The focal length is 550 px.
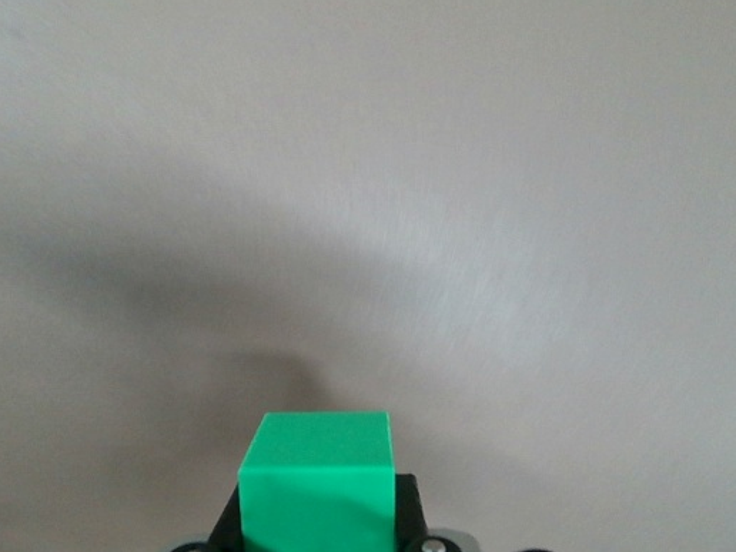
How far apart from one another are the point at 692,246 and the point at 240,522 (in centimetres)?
20.3

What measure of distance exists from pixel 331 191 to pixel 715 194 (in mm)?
156

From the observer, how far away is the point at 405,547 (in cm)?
12.0

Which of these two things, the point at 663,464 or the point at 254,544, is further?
the point at 663,464

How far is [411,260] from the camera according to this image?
22.1cm

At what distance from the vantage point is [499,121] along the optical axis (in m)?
0.222

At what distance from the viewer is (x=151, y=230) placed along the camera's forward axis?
0.216m

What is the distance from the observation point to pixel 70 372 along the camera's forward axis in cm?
21.6

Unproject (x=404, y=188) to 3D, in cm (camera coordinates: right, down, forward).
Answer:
(1.4, -3.4, 22.1)

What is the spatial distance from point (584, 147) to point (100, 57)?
0.192m

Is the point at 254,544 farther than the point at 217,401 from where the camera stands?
No

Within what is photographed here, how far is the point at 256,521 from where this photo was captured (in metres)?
0.125

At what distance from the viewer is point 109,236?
21.6cm

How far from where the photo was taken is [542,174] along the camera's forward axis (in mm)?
223

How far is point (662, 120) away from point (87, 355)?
0.816 ft

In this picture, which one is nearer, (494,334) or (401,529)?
(401,529)

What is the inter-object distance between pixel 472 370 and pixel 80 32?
20.2 cm

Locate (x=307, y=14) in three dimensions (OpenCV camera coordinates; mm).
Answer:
(-24, -101, 217)

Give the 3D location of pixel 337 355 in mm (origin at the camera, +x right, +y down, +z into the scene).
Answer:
(-12, 32, 221)

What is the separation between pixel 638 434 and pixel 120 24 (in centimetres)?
26.4

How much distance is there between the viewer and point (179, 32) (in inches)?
8.48
